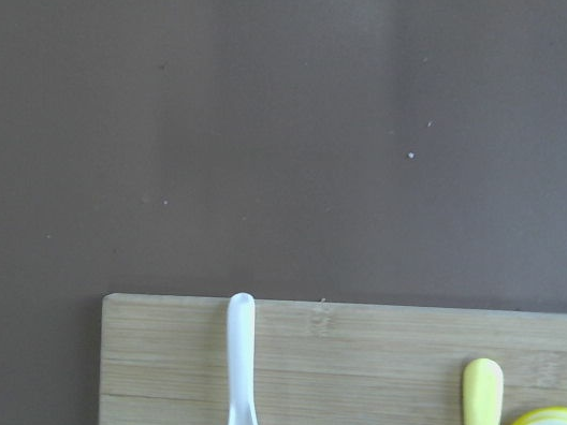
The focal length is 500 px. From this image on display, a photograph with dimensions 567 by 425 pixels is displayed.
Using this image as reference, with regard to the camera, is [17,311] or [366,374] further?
[17,311]

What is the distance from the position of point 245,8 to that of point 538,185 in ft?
0.733

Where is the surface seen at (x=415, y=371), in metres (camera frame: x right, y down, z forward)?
(0.080, 0.097, 0.305)

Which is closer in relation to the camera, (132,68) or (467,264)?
(467,264)

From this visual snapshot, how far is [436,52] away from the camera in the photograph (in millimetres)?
326

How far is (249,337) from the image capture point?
0.306 metres

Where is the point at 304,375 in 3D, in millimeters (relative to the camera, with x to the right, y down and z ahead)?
(13, 101, 310)

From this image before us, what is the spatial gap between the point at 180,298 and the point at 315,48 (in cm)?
18.8

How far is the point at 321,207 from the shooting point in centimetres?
32.9

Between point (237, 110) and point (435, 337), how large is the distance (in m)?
0.193

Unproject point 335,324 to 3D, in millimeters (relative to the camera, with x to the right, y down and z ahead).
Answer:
(32, 70, 310)

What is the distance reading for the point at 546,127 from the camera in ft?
1.046

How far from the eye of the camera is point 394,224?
0.325m

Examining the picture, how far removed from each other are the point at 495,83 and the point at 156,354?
279 millimetres

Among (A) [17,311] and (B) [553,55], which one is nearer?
(B) [553,55]

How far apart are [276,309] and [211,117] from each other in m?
0.136

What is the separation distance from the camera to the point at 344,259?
327 mm

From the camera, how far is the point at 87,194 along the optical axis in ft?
1.127

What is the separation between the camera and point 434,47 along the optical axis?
326 millimetres

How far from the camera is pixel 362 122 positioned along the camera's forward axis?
0.328 meters
